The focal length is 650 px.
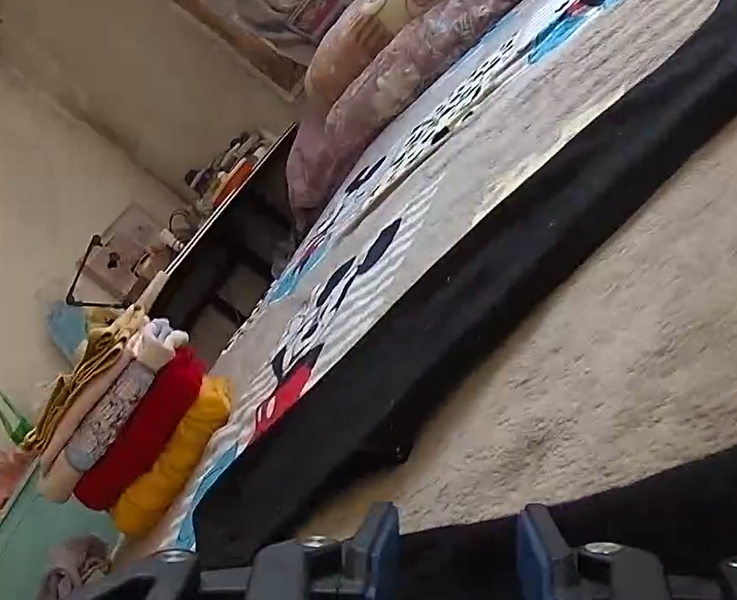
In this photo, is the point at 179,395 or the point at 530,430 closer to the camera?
the point at 530,430

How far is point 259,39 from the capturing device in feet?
6.34

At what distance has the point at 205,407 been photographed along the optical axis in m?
0.68

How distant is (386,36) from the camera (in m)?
1.40

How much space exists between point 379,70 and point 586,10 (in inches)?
33.90

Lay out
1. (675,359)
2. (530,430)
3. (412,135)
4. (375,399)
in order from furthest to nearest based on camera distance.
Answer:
(412,135)
(375,399)
(530,430)
(675,359)

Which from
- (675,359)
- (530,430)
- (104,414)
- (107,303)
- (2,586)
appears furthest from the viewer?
(107,303)

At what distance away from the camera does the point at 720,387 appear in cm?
13.9

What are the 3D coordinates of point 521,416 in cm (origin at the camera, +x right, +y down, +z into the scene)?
(5.0, 3.8, 21.0)

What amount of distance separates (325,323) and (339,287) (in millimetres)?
71

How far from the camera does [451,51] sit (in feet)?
4.09

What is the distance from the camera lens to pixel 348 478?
27.9 centimetres

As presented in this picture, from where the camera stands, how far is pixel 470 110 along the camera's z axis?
0.71 m

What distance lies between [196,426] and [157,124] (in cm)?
195.4

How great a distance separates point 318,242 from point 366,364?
28.74 inches

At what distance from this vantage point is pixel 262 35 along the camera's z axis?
73.21 inches

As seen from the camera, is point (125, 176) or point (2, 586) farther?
point (125, 176)

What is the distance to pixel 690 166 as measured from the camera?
0.23m

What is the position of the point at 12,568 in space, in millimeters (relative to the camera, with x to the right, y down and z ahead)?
(-816, 564, 1212)

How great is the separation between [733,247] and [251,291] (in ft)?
7.89

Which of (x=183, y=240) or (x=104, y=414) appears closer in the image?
(x=104, y=414)

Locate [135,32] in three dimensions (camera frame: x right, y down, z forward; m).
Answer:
(-0.848, -0.954, 2.094)

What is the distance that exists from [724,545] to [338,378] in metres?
0.28
